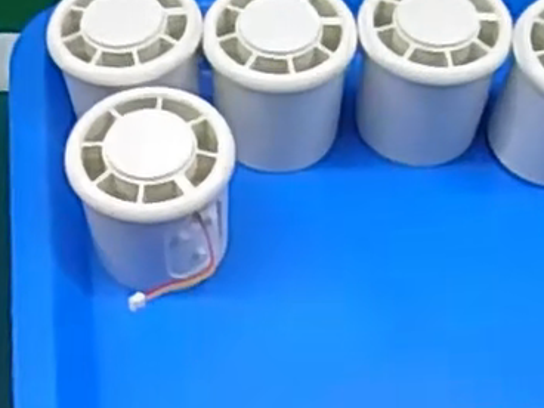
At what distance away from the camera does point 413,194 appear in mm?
418

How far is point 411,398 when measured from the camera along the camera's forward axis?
38.6 centimetres

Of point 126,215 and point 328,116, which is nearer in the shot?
point 126,215

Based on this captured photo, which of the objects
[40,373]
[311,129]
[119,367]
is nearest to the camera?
[40,373]

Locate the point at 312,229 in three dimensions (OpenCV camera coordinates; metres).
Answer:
(0.017, 0.011, 0.413)

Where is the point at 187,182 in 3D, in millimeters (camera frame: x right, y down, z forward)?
(-29, -7, 336)

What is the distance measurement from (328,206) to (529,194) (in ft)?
0.27

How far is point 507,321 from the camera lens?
1.284 feet

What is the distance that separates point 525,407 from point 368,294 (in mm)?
76

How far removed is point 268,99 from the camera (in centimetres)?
37.6

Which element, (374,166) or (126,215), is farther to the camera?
(374,166)

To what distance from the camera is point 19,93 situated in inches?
15.40

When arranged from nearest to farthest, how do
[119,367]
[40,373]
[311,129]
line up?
[40,373] < [119,367] < [311,129]

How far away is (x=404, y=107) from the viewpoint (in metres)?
0.38

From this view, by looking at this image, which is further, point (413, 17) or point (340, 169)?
point (340, 169)

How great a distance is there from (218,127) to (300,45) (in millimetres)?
49

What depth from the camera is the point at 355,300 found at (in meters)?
0.41

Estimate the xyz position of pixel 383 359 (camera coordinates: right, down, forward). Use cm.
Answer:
(4.5, 6.2, 39.5)

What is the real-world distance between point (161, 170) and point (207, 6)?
0.08 metres

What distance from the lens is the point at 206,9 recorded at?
385 mm

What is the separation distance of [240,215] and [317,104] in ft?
0.19

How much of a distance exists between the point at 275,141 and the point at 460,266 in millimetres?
92

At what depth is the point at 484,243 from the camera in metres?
0.41
